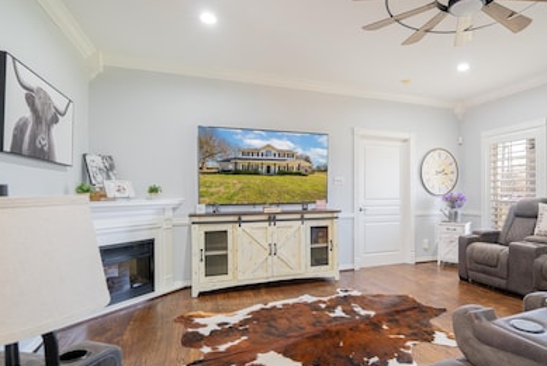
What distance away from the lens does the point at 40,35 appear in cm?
287

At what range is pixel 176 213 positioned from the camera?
411 cm

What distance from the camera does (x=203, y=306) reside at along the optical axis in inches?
134

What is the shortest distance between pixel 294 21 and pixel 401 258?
3.66 meters

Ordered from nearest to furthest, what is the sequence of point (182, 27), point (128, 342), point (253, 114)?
point (128, 342), point (182, 27), point (253, 114)

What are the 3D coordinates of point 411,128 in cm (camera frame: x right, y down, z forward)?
(222, -86, 464)

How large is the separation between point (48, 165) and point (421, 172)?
440 centimetres

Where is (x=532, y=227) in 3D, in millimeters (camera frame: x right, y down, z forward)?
(3143, 538, 3201)

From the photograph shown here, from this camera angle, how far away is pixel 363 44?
313 centimetres

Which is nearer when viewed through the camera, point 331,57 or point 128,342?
point 128,342

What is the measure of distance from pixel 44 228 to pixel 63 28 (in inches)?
128

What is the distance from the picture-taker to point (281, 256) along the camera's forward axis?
3.87m

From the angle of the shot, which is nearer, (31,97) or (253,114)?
(31,97)

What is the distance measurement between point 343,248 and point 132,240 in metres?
2.58

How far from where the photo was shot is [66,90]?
11.2ft

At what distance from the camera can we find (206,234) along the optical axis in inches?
148

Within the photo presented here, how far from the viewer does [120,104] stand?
13.3ft

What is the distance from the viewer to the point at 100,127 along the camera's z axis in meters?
4.03

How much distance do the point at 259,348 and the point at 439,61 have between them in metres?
3.43

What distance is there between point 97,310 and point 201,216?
308 centimetres

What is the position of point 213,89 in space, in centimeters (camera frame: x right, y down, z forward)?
(-66, -116, 424)

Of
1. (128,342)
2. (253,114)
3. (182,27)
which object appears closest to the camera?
(128,342)

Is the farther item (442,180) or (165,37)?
(442,180)
